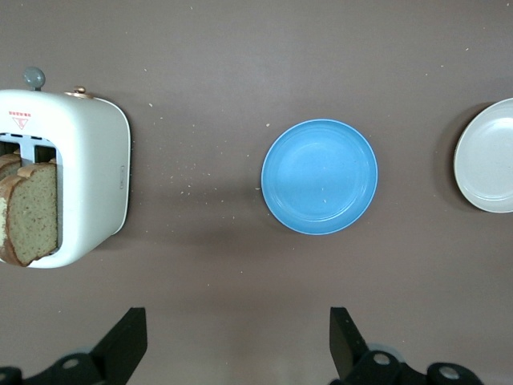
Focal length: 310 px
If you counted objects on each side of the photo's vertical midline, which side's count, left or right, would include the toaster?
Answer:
Left
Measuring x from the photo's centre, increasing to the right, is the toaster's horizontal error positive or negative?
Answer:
Negative
